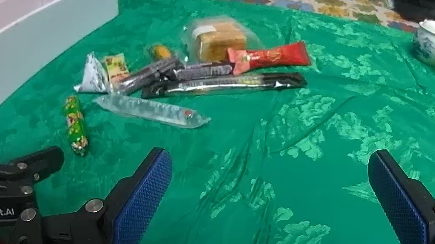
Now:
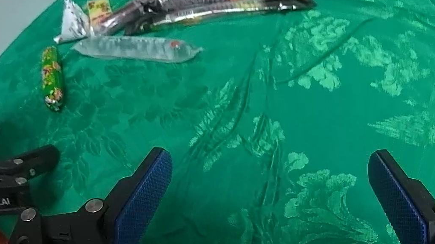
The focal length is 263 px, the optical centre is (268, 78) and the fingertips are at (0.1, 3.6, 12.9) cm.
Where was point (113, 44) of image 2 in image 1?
[132, 104]
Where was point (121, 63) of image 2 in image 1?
[140, 123]
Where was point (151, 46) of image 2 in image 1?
[167, 111]
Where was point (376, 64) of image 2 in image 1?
[354, 138]
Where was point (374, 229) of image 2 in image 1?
out of view
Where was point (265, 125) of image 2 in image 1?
[260, 185]
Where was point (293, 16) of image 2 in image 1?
[286, 93]
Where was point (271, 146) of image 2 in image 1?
[264, 201]
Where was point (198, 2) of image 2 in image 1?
[207, 75]
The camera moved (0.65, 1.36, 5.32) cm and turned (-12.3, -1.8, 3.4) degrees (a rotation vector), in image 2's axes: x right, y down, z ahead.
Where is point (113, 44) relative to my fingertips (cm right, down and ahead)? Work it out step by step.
Same point in image 1: (132, 104)
Lens distortion: too large to triangulate
Estimated depth ~ 23.0 cm
Right of the camera ~ -15.6 cm
Down from the camera ~ -3.5 cm
From the fingertips = (right, down, depth) - fingertips = (-15.6, -3.5, 23.0) - (0.1, 3.6, 12.9) = (-15.7, -7.1, 10.1) cm
Between the fingers? no
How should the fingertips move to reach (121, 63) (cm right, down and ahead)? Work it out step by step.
Same point in image 1: (140, 123)
Lens distortion: too large to triangulate
Estimated depth ~ 22.6 cm
Right of the camera ~ -14.1 cm
Down from the camera ~ -1.5 cm
From the fingertips = (right, down, depth) - fingertips = (-14.1, -1.5, 22.6) - (0.1, 3.6, 12.9) = (-14.2, -5.1, 9.7) cm
Between the fingers? no
